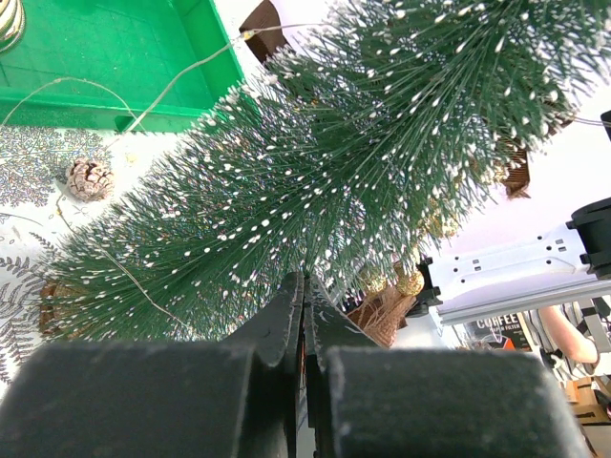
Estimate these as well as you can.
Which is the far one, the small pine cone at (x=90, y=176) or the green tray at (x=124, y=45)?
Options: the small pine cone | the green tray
the green tray
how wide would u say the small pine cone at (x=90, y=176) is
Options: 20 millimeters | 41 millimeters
41 millimeters
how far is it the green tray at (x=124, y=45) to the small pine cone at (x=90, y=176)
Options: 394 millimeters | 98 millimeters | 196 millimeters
196 millimeters
